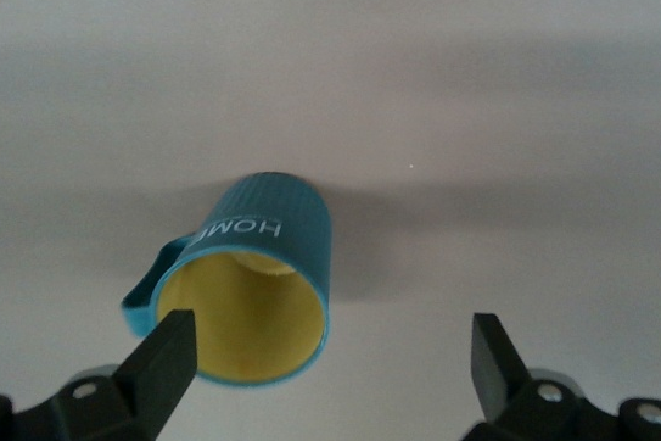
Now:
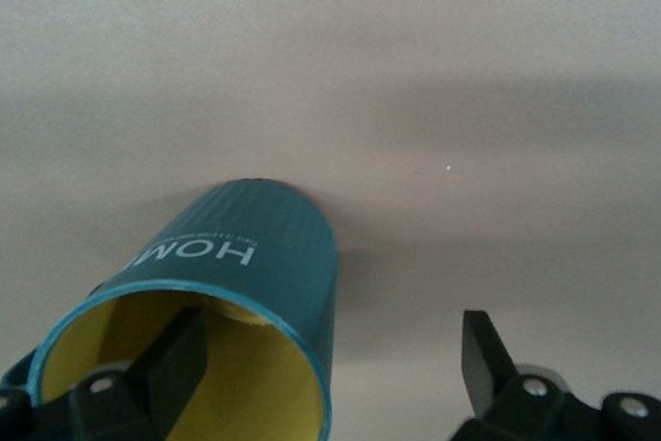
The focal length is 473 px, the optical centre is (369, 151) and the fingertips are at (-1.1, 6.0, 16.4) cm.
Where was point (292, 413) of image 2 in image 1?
[303, 328]
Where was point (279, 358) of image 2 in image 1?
[296, 295]
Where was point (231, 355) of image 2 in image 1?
[266, 294]
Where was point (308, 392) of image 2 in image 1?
[315, 314]
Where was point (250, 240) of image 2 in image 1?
[277, 220]
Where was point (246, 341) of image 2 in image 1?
[276, 285]
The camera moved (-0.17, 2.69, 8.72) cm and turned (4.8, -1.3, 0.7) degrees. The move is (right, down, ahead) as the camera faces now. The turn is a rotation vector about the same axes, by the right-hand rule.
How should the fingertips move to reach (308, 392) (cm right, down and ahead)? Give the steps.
Same point in image 1: (315, 314)
Lens distortion: small
Without the rotation = (315, 314) rotated by (-4.8, 1.3, -0.7) degrees = (327, 360)
Disparity in y = 360 - 392 = -32 px
Pixels from centre = 360 - 151 = 209 px
Depth = (focal length * move down - pixels from centre * move ahead) / disparity = (473 * 2.69 - 209 * 8.72) / (-32) = (1272.37 - 1822.48) / (-32) = -550.11 / (-32) = 17.2 cm
Right of the camera = (x - centre x) * depth / focal length = (308 - 369) * 17.2 / 473 = -2.2 cm
Down from the camera = (y - centre y) * depth / focal length = (392 - 151) * 17.2 / 473 = 8.8 cm
Offset = (right, down, depth) - fingertips = (-2.2, 8.8, 17.2) - (-1.1, 6.0, 16.4) = (-1.1, 2.8, 0.8) cm
Would closing now pinch that exact spot? no
